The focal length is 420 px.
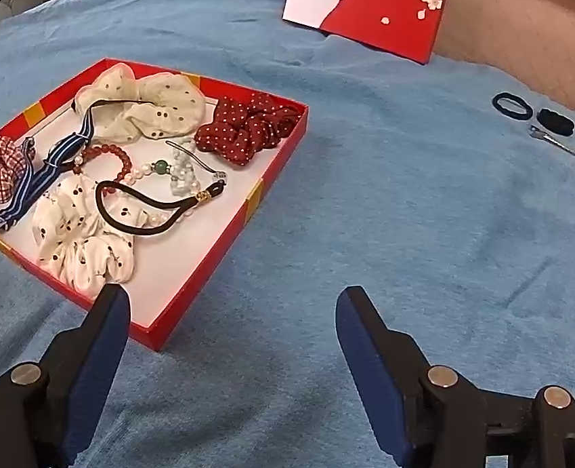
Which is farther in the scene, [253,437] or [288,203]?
[288,203]

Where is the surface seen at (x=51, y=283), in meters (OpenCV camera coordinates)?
(-0.159, 0.038, 0.250)

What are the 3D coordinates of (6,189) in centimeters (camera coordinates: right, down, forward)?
(-23.9, -3.2, 29.6)

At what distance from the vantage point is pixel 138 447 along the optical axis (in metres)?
0.205

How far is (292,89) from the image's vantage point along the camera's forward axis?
1.475ft

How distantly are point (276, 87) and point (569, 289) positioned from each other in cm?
37.0

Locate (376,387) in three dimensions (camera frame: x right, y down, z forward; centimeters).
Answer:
(2.1, 3.5, 8.9)

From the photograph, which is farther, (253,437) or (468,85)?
(468,85)

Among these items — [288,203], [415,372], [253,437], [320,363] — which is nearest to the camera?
[415,372]

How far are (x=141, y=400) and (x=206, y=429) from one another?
0.042 m

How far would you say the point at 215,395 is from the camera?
23.1 centimetres

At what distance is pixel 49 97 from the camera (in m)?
0.374

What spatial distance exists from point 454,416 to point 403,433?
0.034 feet

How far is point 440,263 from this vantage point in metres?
0.308

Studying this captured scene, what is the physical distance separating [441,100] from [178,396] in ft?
1.351

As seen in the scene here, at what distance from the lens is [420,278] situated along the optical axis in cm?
29.9

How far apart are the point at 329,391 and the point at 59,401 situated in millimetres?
194

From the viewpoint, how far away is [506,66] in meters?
0.555

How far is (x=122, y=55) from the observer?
1.589 ft

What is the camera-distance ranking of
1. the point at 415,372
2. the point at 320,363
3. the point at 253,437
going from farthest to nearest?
the point at 320,363 > the point at 253,437 > the point at 415,372

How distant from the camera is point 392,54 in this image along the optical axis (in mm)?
535

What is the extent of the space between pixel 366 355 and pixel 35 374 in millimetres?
74

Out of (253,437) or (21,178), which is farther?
(21,178)
